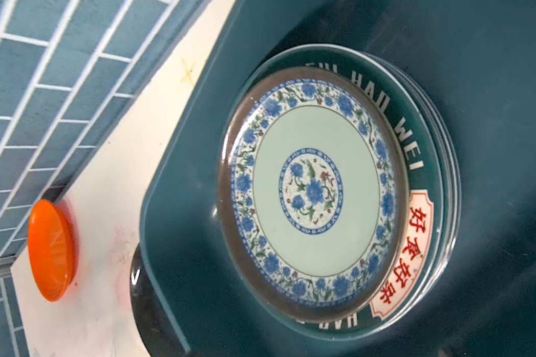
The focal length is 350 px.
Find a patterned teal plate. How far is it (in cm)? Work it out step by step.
Location: (311, 177)
Edge pixels: (308, 319), (317, 69)
Apparent size = sqrt((317 - 308)**2 + (319 - 69)**2) = 250 px
Real size ~ 15.2 cm
Depth = focal length * real size / apparent size = 350 * 15.2 / 250 = 21.3 cm
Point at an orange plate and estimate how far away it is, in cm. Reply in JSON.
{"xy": [51, 241], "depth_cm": 56.0}
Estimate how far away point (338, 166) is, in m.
0.219
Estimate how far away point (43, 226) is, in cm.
56.3
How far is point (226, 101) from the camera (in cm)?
26.7
